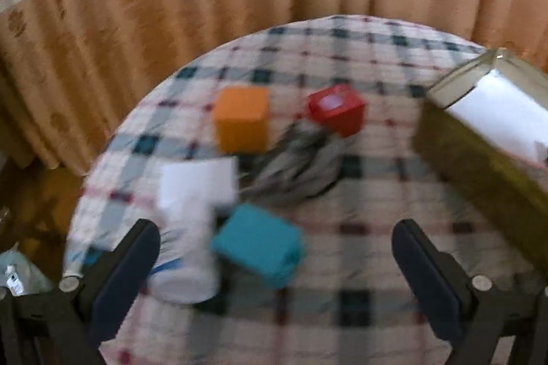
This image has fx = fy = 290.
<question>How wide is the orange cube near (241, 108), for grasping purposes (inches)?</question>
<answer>Best guess: 1.6 in.</answer>
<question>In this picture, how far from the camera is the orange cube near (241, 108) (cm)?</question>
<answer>It's about 21.4 cm away.</answer>
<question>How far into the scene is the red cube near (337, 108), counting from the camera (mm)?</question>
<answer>About 221 mm.</answer>
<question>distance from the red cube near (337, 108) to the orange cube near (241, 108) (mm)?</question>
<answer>It comes to 73 mm.</answer>
